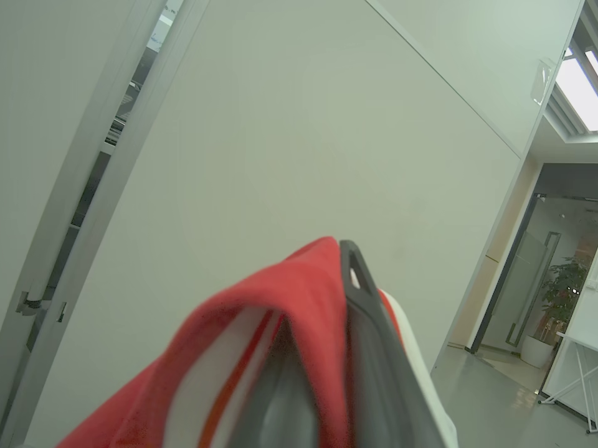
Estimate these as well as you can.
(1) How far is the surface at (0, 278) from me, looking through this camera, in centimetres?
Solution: 48.1 centimetres
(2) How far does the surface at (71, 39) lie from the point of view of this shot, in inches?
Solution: 18.2 inches
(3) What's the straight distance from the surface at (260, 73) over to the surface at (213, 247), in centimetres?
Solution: 34.0 centimetres
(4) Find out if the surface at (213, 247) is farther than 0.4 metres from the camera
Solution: yes
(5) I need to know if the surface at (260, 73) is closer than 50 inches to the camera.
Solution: yes
